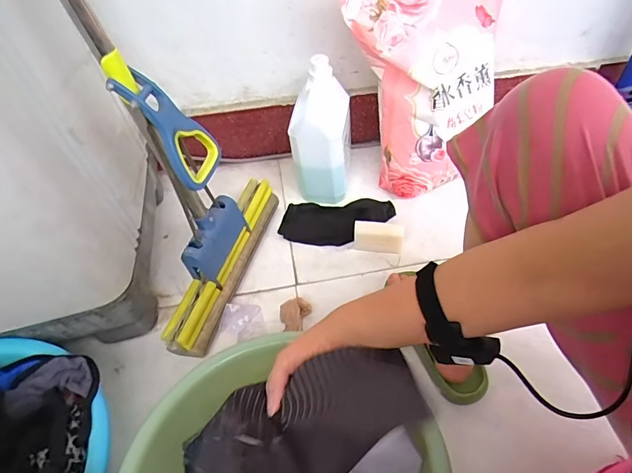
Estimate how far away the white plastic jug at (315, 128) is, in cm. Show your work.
Opposite edges: (319, 53), (319, 204)
Actual span ~ 30.1 cm
Span in the image = 204 - 53 = 151 px
Focal length ~ 420 px
Depth = focal length * actual span / span in the image = 420 * 30.1 / 151 = 83.7 cm
